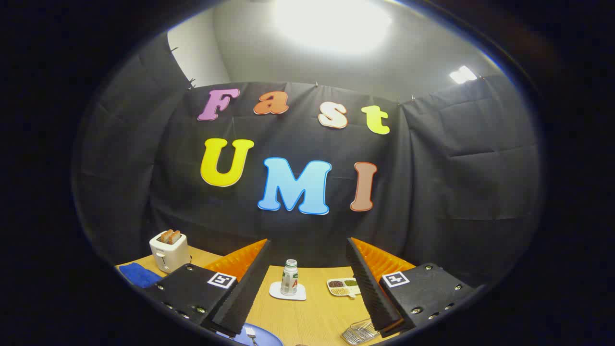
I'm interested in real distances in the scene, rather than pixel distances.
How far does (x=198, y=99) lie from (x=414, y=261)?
1.838 metres

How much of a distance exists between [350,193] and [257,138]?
1.929 ft

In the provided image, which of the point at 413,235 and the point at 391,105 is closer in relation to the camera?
the point at 413,235

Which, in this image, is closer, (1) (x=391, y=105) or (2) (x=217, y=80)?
(1) (x=391, y=105)

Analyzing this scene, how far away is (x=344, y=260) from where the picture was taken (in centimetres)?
73.8

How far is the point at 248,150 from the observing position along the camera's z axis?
30.09 inches

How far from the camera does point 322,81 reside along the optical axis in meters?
1.457

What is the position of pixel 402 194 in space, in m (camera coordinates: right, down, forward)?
(0.509, 0.097, 0.776)

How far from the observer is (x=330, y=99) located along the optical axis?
32.80 inches

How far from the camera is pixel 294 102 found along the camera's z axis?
2.664ft

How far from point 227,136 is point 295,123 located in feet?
1.278

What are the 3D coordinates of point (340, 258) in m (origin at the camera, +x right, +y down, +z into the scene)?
(0.158, 0.487, 0.739)

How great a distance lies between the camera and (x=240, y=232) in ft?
2.352

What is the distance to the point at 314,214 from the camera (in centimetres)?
75.6

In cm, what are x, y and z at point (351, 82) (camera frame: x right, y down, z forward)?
(44.5, -123.6, 139.9)

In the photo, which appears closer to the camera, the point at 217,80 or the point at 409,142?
the point at 409,142

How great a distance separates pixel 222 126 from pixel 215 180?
368mm

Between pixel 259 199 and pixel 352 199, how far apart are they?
18.52 inches

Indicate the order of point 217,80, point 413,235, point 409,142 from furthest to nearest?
1. point 217,80
2. point 409,142
3. point 413,235

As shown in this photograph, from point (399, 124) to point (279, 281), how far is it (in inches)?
46.77

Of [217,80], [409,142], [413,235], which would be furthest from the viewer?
[217,80]

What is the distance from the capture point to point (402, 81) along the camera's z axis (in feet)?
3.849

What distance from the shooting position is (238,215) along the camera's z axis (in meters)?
0.727
